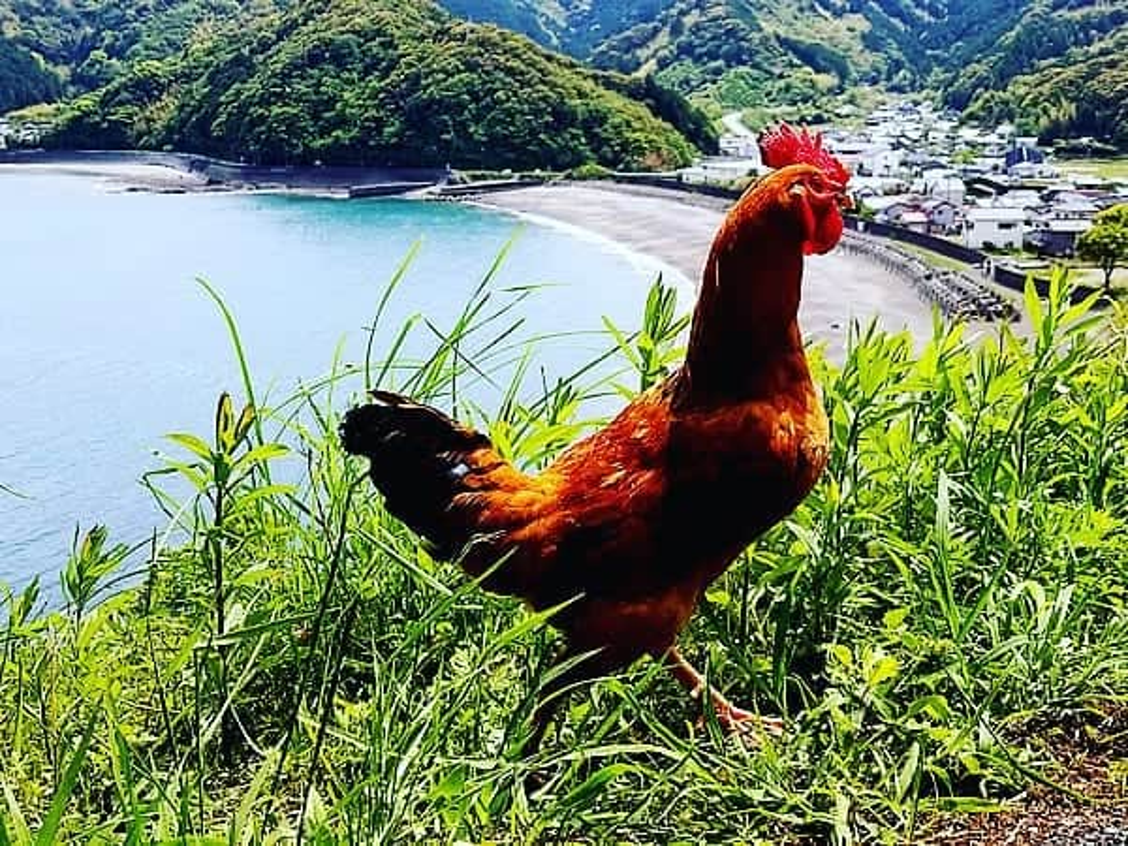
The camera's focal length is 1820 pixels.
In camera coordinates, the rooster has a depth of 148 centimeters.
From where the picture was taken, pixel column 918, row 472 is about 174 centimeters away.
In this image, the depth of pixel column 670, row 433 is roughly 147 centimeters.
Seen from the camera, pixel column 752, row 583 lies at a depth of 164 centimeters.
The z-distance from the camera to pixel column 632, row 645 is 147 centimeters.
